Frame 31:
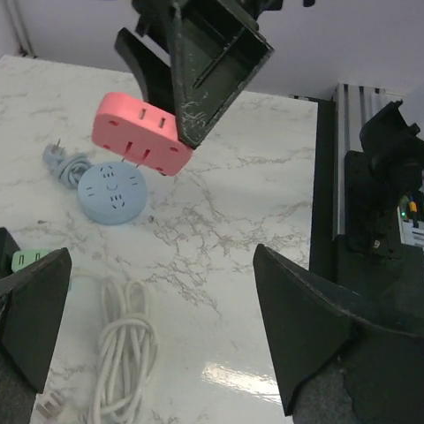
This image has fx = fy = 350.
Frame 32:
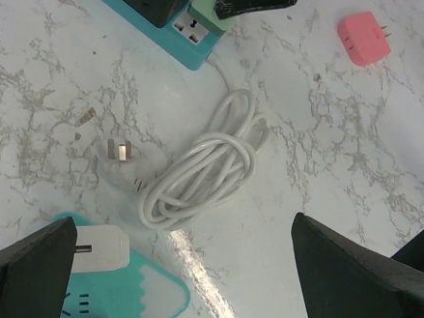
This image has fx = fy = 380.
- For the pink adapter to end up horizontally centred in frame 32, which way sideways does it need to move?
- Left.
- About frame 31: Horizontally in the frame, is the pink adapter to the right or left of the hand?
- Left.
